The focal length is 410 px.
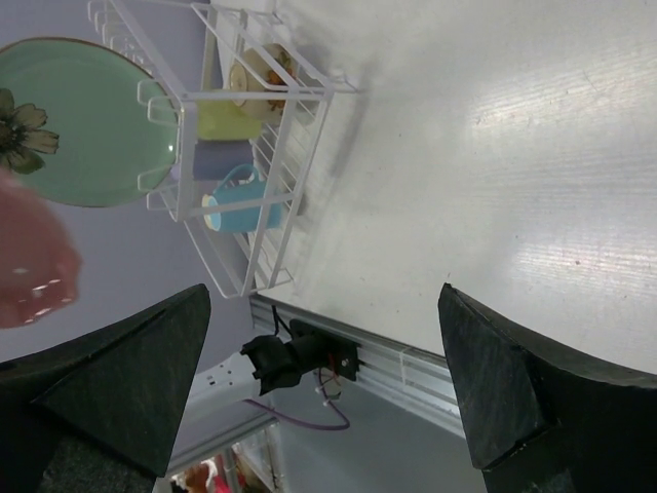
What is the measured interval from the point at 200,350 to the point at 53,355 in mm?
61

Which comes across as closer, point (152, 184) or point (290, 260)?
point (152, 184)

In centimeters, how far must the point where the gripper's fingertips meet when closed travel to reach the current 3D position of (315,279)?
57.5

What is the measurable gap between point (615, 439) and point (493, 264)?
0.40 m

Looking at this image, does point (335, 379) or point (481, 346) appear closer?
point (481, 346)

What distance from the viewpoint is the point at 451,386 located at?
1.667 ft

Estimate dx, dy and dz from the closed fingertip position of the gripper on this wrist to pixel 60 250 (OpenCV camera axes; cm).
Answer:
(-16.3, -1.5, 9.5)

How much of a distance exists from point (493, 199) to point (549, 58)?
13.6cm

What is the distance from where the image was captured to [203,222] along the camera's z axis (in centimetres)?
82.6

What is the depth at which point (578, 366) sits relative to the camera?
0.248ft

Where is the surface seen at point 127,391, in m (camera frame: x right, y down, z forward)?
(-0.048, 0.034, 0.093)

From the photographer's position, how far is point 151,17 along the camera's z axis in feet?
2.64

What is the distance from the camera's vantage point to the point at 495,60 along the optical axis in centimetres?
38.1

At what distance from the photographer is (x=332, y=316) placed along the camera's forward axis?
70.0 centimetres

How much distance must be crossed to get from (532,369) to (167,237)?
33.85 inches

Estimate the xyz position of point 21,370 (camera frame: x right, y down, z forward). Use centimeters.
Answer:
(-5.7, 2.3, 7.3)

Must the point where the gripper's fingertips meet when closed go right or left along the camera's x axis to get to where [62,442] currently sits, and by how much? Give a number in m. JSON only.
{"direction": "left", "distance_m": 0.044}

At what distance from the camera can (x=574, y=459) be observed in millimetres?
65

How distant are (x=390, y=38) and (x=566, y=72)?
21.5cm

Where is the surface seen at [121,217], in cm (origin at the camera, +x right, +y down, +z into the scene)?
(-42.2, -5.3, 78.8)

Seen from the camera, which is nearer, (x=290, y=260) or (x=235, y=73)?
(x=235, y=73)

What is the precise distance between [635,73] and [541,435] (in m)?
0.34

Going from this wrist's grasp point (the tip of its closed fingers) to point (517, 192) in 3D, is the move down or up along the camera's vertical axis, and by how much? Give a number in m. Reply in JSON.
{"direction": "up", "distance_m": 0.068}

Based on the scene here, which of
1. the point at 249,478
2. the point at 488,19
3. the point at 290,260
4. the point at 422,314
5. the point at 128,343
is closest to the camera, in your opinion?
the point at 128,343

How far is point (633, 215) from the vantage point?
0.32m

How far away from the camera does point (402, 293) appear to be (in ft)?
1.80

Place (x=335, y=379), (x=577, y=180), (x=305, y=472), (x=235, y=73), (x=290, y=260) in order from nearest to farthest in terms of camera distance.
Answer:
(x=577, y=180)
(x=235, y=73)
(x=335, y=379)
(x=290, y=260)
(x=305, y=472)
